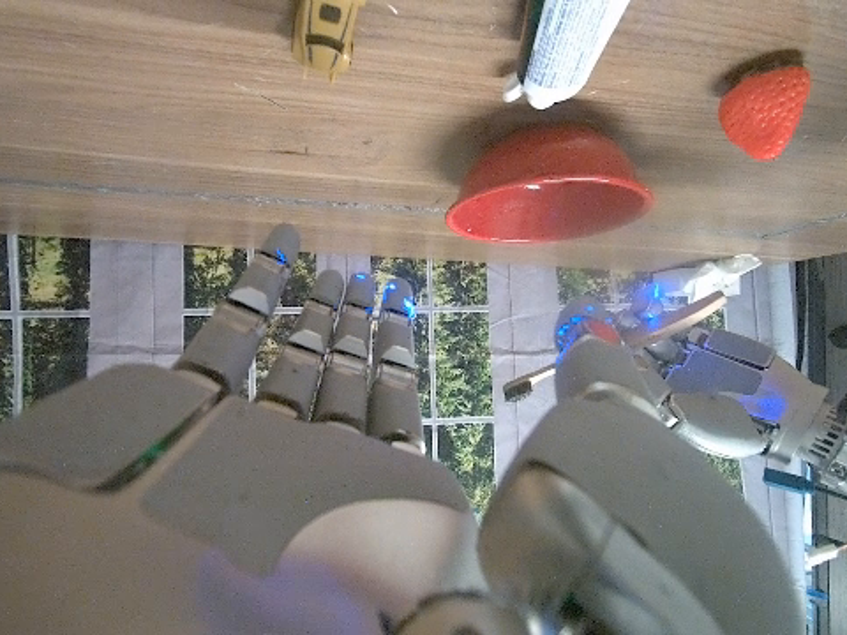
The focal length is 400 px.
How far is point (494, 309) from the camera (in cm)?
77.7
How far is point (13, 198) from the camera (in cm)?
48.7
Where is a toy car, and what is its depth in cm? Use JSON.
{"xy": [323, 32], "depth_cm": 20.0}
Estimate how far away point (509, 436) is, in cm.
76.5
